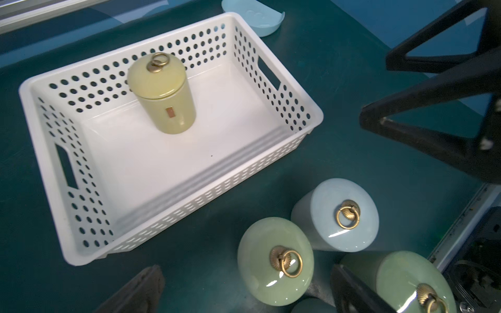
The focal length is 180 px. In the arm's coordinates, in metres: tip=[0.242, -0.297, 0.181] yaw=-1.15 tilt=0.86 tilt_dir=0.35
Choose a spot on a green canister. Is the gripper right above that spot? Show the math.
Green canister: at (275, 260)
Spot straight below the gripper: (240, 258)
Gap right in the picture ≈ 0.033 m
Gap up in the picture ≈ 0.000 m
Picture right, in the arm's axes = (cos(yaw), sin(yaw)) = (cos(-1.15), sin(-1.15)) = (0.408, -0.913)
Picture up, in the arm's axes = (-sin(yaw), cos(yaw)) = (0.913, 0.408)
Move = gap right × picture right + gap up × picture up = 0.033 × (0.408, -0.913) + 0.000 × (0.913, 0.408) = (0.013, -0.030) m
Target = tip + move = (0.242, -0.297) + (0.013, -0.030) = (0.255, -0.327) m
Distance to move = √(0.013² + (-0.030)²) = 0.033 m
Lined up (within 0.02 m)? 0.033 ≥ 0.02, so no
